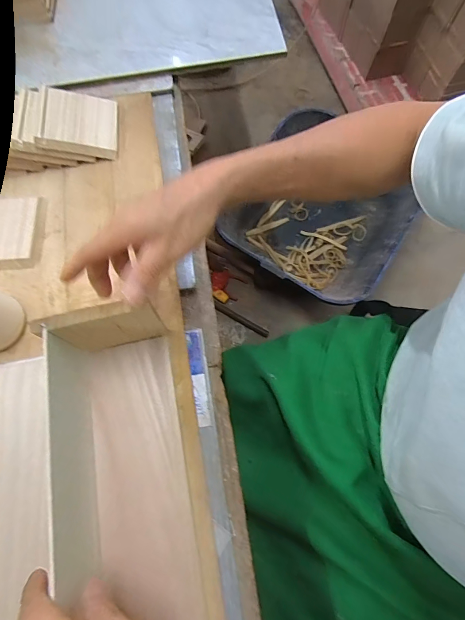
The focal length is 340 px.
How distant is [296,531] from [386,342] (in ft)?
0.794

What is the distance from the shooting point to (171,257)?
258mm

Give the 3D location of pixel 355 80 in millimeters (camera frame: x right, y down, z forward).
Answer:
(466, -871, 1280)

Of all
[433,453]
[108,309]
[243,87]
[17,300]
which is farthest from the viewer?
[243,87]

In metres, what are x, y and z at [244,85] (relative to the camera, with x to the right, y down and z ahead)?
(0.048, -0.918, 1.378)

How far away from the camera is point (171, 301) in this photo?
0.377 meters

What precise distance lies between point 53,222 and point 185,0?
0.425 meters

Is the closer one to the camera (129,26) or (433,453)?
(433,453)

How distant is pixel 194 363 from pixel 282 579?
0.909 feet

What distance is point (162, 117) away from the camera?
1.556 ft

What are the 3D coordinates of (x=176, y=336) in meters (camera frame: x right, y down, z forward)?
(-0.061, 0.029, 0.366)

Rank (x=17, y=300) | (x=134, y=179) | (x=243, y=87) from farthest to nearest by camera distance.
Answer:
(x=243, y=87) → (x=134, y=179) → (x=17, y=300)

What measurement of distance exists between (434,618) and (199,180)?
45.4 cm

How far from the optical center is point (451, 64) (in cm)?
106.7

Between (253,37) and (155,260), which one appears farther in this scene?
(253,37)

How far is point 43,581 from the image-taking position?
8.69 inches

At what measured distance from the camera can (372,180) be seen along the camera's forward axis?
12.37 inches

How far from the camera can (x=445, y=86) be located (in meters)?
1.105

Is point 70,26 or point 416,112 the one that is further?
point 70,26

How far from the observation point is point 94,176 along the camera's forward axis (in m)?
0.434

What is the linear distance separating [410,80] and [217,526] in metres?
1.525

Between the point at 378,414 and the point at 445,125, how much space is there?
0.273 metres

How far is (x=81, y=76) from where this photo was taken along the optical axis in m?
0.481
